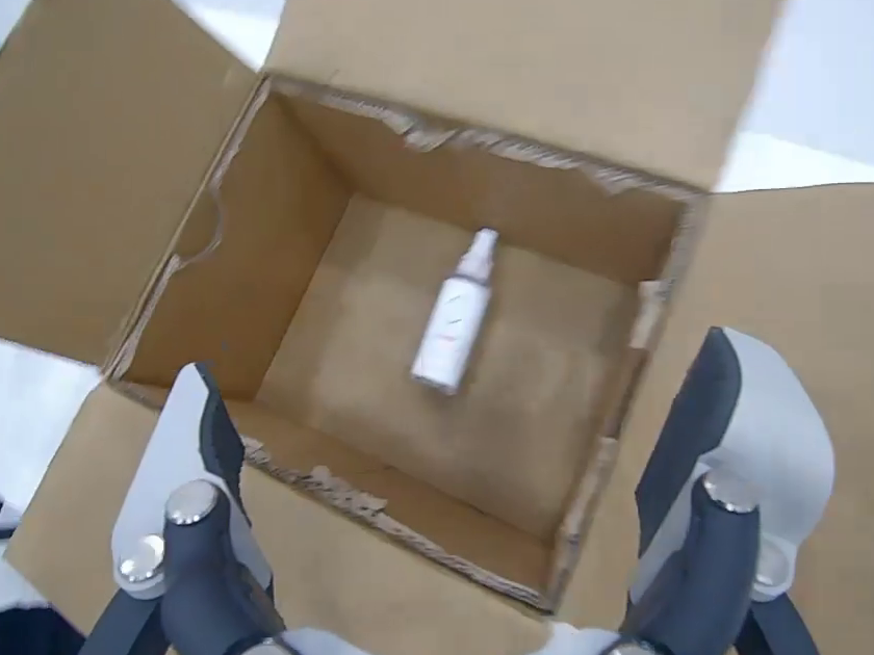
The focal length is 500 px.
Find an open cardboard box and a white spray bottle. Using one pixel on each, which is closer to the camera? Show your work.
Open cardboard box: at (499, 6), depth ≈ 29.7 cm
White spray bottle: at (456, 314), depth ≈ 40.6 cm
Comparison: 29.7 < 40.6
Closer to the camera: open cardboard box
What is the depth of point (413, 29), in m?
0.31
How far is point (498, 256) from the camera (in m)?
0.44
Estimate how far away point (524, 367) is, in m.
0.42
